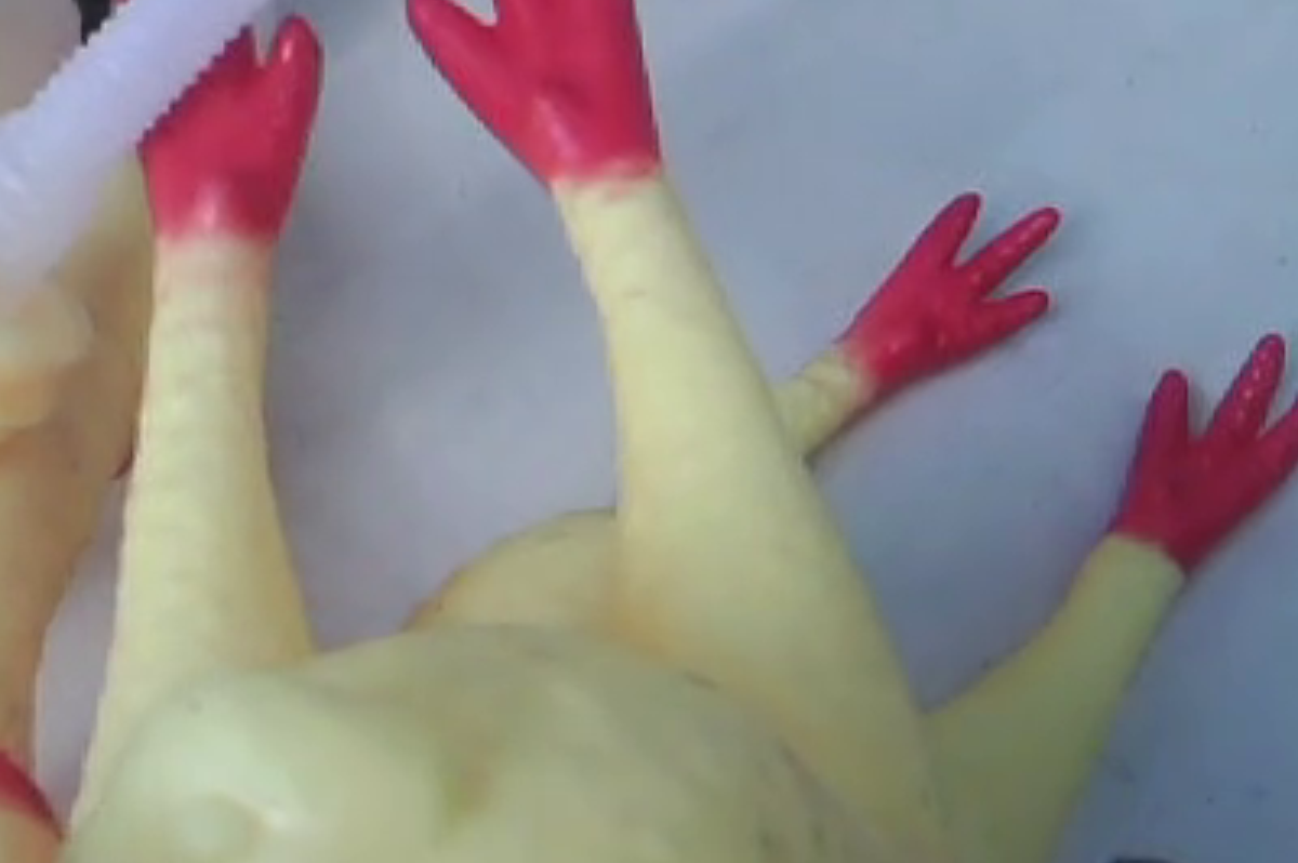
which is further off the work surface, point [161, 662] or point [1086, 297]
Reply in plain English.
The one that's higher is point [161, 662].
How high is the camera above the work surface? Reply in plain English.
The lens's height over the work surface is 0.24 m.
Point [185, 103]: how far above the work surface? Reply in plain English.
Relative to the work surface, the height of point [185, 103] is 0.10 m.
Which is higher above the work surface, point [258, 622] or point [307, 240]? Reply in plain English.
The one that's higher is point [258, 622].
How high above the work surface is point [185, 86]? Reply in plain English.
Point [185, 86] is 0.10 m above the work surface.
